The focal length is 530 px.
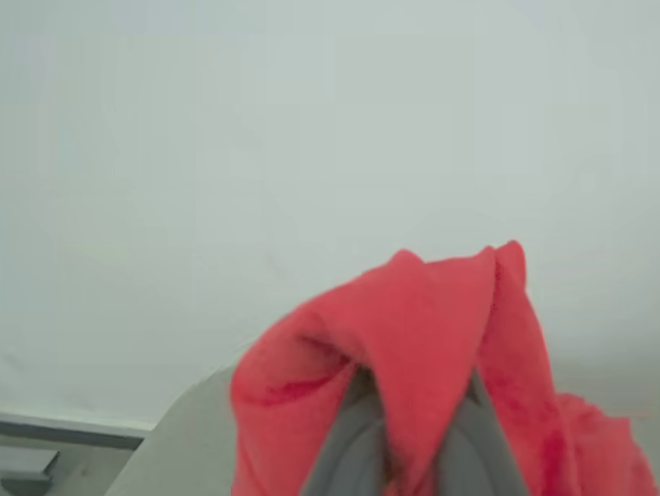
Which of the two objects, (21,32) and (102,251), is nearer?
(21,32)

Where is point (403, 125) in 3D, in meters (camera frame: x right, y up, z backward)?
(0.066, 0.107, -0.471)

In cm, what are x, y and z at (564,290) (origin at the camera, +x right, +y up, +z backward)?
(23.3, -4.1, -49.7)

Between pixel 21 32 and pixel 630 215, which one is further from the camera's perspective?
pixel 21 32

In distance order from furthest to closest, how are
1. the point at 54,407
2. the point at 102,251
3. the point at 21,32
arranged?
the point at 54,407 > the point at 102,251 > the point at 21,32

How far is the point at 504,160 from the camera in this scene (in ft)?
1.506

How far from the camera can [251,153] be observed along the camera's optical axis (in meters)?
0.519

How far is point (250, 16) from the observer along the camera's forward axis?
1.530 ft

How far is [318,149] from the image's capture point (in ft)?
1.641

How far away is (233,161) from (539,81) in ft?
0.934

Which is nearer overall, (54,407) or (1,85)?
(1,85)

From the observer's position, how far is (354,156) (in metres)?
0.495

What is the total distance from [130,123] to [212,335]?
0.246 m

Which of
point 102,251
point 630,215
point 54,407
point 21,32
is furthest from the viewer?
point 54,407

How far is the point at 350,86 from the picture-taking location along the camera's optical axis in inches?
18.46

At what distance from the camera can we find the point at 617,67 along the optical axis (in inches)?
15.97

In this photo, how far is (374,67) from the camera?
45.7cm

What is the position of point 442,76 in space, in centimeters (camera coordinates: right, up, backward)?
(9.5, 14.2, -44.5)

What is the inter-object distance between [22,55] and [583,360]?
2.057ft

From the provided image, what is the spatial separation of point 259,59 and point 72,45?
175 millimetres

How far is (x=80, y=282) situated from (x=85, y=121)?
0.649 ft

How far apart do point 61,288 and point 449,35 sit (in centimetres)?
51.9

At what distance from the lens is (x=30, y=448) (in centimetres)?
86.2
